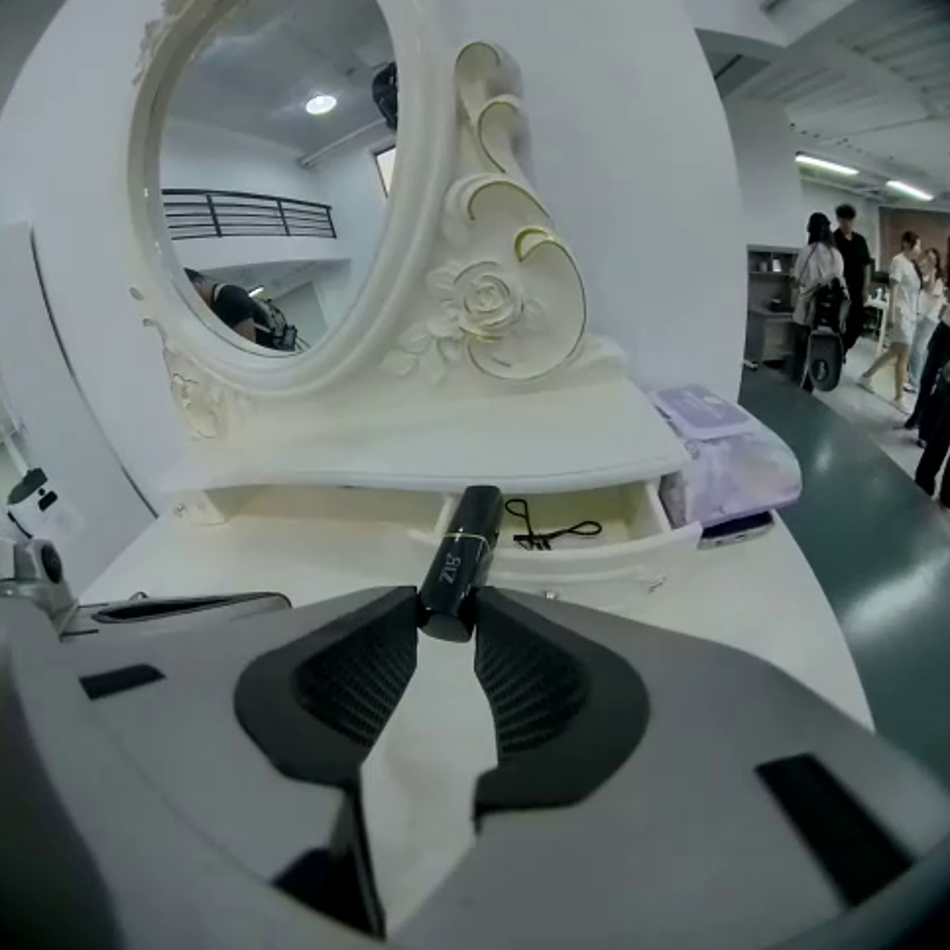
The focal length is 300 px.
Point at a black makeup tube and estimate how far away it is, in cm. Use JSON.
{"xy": [457, 551], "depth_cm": 11.6}
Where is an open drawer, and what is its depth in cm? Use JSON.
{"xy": [610, 559], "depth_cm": 13.6}
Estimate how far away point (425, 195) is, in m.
0.203
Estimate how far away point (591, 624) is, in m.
0.072
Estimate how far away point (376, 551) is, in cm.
28.2
